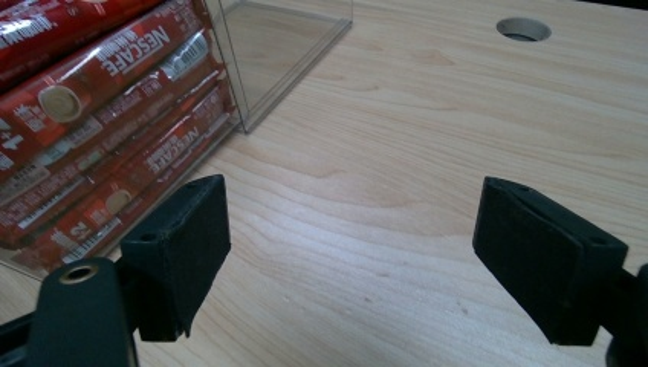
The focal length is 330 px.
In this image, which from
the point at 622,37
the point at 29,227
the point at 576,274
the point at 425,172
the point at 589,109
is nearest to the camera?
the point at 576,274

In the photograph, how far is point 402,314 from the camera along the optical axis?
0.162 meters

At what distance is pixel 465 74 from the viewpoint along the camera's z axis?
0.286 metres

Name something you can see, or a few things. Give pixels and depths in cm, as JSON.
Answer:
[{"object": "sachets", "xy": [93, 92], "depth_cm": 15.0}]

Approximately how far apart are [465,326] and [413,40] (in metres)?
0.269

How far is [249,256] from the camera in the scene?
18.7 centimetres

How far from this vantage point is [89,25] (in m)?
0.148

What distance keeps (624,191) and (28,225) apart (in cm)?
31.9

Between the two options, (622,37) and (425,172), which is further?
(622,37)

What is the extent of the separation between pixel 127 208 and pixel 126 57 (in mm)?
83

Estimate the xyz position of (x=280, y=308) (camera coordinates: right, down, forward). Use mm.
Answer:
(-22, 63, 168)

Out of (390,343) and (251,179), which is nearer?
(390,343)

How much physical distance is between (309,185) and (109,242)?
0.120 metres

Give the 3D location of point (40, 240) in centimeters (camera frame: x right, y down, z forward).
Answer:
(-13.2, 2.7, 15.4)

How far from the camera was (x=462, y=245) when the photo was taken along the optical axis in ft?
0.604

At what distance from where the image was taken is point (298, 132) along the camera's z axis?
249 mm

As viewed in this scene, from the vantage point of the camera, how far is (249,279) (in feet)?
0.585

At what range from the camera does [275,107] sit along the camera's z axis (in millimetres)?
269
